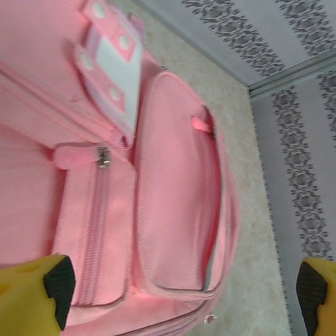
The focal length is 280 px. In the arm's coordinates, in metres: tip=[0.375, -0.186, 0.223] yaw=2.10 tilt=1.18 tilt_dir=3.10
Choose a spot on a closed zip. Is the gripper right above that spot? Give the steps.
Closed zip: at (97, 231)
Where the gripper would land: (47, 278)
Error right in the picture ≈ 0.028 m
Error up in the picture ≈ 0.031 m
Picture right, in the arm's axes = (cos(yaw), sin(yaw)) = (cos(2.10), sin(2.10)) = (-0.505, 0.863)
Picture up, in the arm's axes = (-sin(yaw), cos(yaw)) = (-0.863, -0.505)
Move = error right * picture right + error up * picture up = 0.028 * (-0.505, 0.863) + 0.031 * (-0.863, -0.505) = (-0.041, 0.009) m
New position = tip + move = (0.375, -0.186) + (-0.041, 0.009) = (0.334, -0.177) m
Distance to move = sqrt((-0.041)^2 + 0.009^2) = 0.042 m
Lined up (within 0.02 m)? 0.042 >= 0.02, so no
